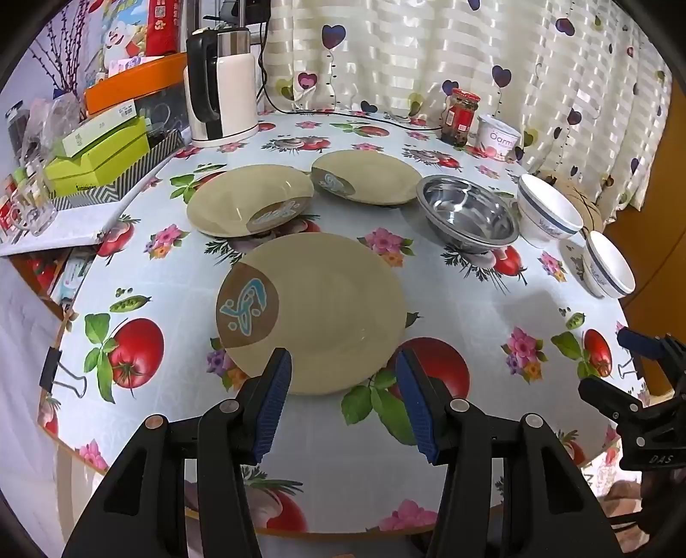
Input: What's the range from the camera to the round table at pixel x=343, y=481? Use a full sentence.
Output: Looking through the camera, the round table at pixel x=343, y=481 is about 135 millimetres away.
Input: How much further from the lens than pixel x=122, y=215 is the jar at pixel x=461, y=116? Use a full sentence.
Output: The distance from the camera to the jar at pixel x=461, y=116 exceeds that to pixel x=122, y=215 by 166 millimetres.
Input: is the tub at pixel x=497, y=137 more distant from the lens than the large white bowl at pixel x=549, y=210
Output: Yes
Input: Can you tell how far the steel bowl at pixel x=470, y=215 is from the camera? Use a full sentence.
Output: The camera is separated from the steel bowl at pixel x=470, y=215 by 302 millimetres.
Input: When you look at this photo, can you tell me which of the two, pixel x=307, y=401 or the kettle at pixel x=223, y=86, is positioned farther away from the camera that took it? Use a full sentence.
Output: Of pixel x=307, y=401 and the kettle at pixel x=223, y=86, the one farther from the camera is the kettle at pixel x=223, y=86.
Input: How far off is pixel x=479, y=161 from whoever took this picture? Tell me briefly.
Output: The camera is separated from pixel x=479, y=161 by 460 millimetres.
